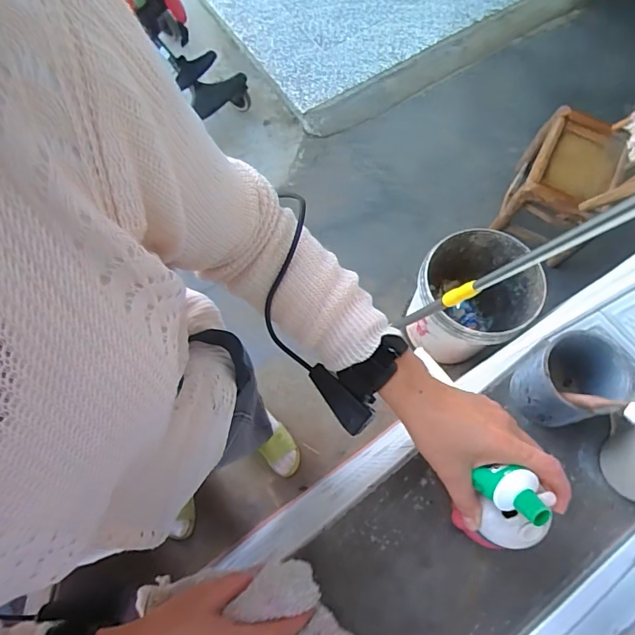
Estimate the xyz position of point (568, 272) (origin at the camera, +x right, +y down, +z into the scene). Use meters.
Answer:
(0.886, -0.159, 1.559)

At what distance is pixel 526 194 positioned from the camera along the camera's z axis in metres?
1.356

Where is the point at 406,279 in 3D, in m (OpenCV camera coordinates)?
(0.308, -0.131, 1.533)

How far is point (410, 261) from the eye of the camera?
1532 mm

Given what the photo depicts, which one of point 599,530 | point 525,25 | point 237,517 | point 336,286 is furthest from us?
point 525,25

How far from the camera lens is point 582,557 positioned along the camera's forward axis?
43.2 centimetres

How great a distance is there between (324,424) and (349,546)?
950 millimetres

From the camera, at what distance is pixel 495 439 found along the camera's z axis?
343 millimetres

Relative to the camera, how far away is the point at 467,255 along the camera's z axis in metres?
1.321

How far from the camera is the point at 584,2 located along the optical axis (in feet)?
6.791

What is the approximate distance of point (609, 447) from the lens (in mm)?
456

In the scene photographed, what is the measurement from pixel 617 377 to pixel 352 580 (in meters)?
0.323

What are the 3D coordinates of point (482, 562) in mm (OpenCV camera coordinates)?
(163, 242, 436)

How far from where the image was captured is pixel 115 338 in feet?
0.708

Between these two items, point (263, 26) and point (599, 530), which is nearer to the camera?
point (599, 530)

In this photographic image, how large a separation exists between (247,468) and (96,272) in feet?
4.235

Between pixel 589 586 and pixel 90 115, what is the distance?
0.537 meters

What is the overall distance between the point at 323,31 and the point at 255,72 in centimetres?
38.2

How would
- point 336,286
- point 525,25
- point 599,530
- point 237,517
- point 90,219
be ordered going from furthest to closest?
point 525,25 → point 237,517 → point 599,530 → point 336,286 → point 90,219

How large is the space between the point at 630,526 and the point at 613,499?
26 millimetres

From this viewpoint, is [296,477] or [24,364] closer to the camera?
[24,364]

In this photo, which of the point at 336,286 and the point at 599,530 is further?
the point at 599,530

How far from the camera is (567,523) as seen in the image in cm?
45.1
